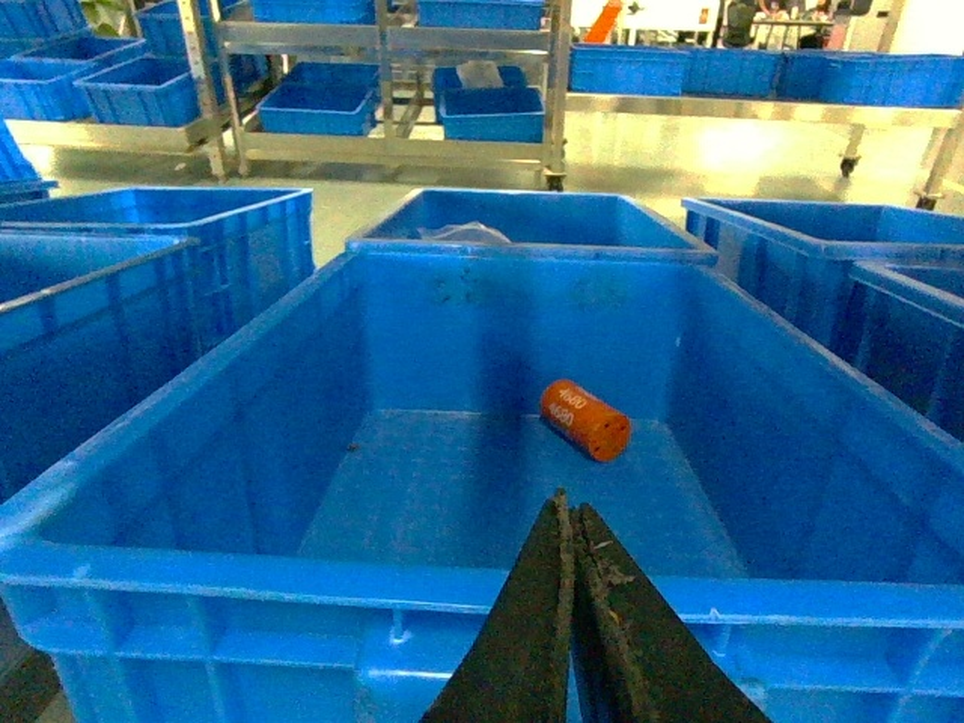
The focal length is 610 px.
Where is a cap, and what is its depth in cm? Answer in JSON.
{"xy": [586, 420], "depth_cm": 50.7}
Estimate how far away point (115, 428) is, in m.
0.219
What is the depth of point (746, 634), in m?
0.158
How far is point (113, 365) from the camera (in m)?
0.455
